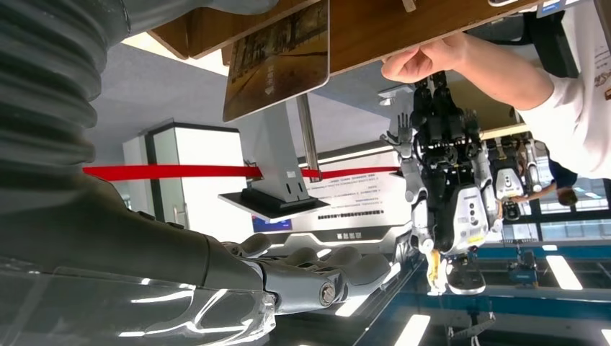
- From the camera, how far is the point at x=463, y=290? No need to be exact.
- 73 in.
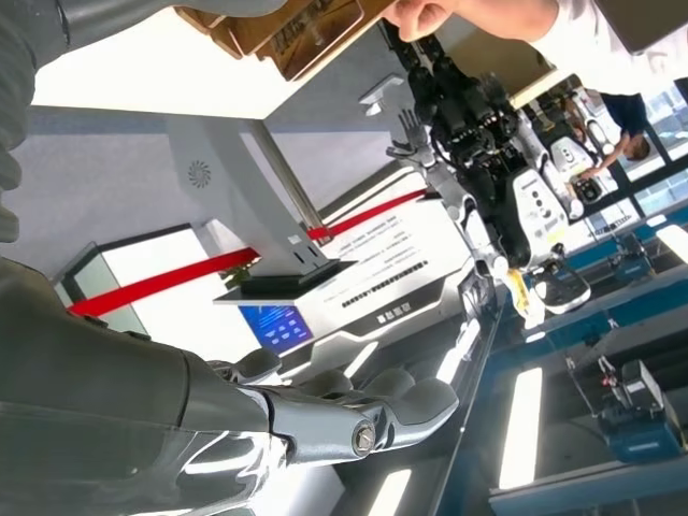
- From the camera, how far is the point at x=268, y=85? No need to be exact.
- 25 in.
